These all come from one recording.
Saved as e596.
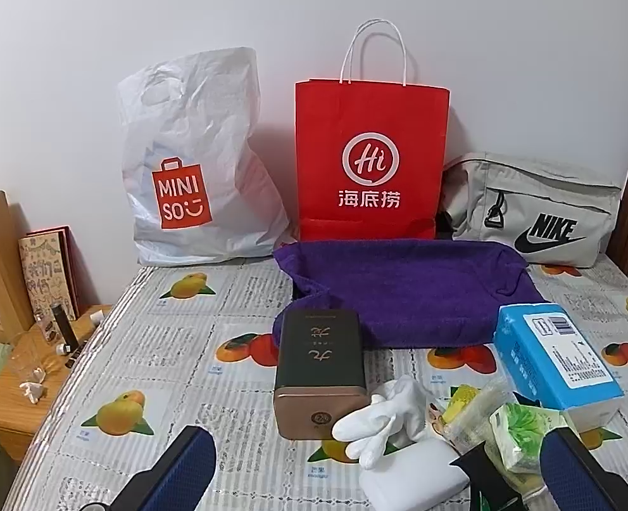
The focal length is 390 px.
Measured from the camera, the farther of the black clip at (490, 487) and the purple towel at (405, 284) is the purple towel.
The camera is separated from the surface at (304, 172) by 61cm.
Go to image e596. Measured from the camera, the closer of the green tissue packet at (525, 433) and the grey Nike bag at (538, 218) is the green tissue packet.
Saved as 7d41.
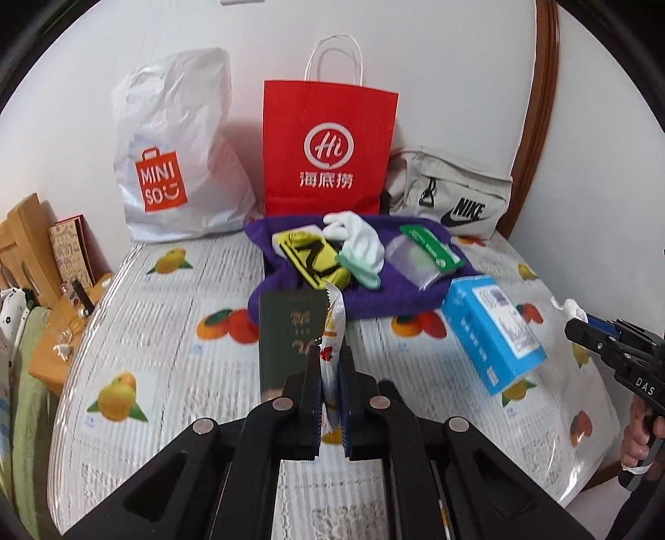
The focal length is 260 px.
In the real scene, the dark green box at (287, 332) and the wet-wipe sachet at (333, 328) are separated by 12cm, point to point.
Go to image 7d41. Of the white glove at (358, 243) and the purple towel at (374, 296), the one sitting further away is the white glove.
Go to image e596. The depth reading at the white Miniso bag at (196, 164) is 51cm.
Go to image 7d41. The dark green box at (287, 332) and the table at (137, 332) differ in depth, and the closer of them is the dark green box.
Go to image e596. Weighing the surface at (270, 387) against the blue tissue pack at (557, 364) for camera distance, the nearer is the blue tissue pack at (557, 364).
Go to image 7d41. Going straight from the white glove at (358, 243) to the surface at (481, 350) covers 23cm.
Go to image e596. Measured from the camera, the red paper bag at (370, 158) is 58cm away.
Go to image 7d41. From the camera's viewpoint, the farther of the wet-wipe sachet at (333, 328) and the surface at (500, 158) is the surface at (500, 158).
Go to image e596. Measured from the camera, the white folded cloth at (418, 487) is 25cm away.
